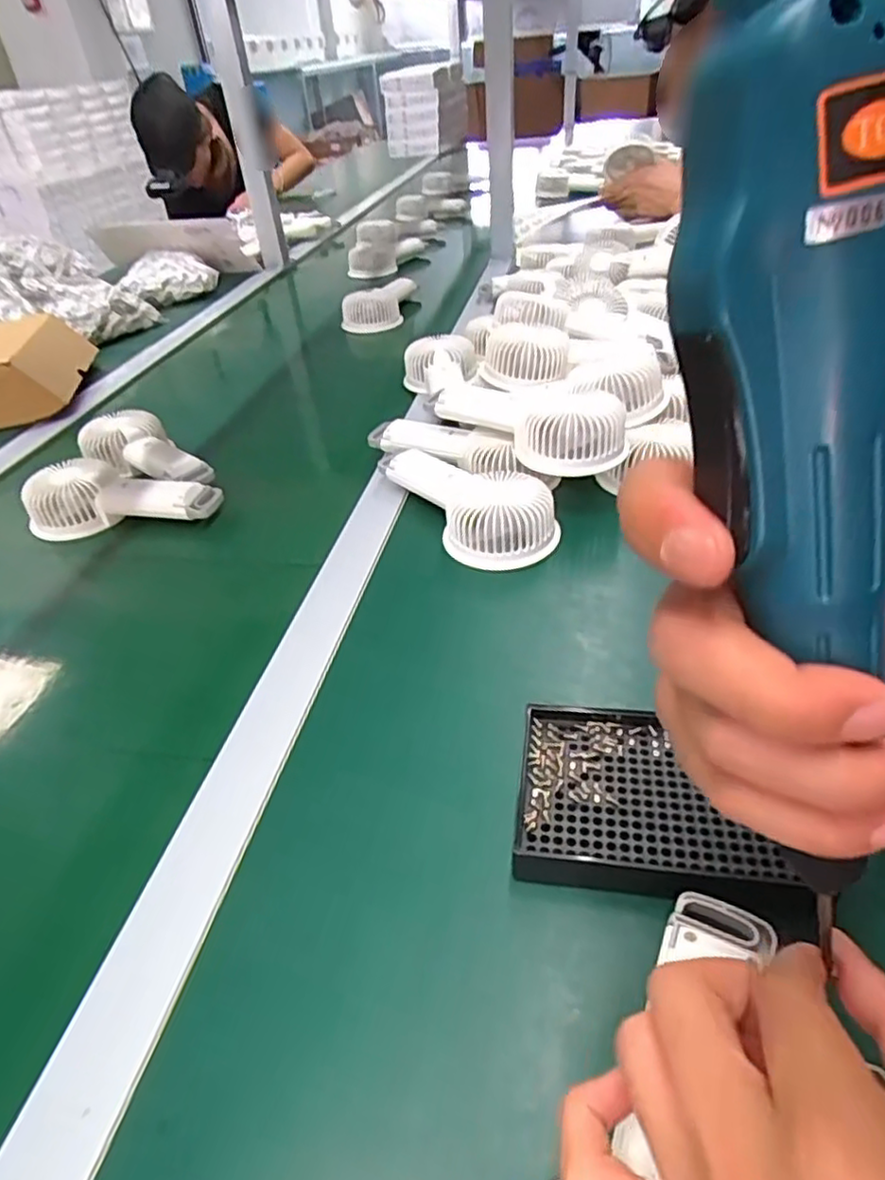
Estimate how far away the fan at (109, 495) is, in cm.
59.7
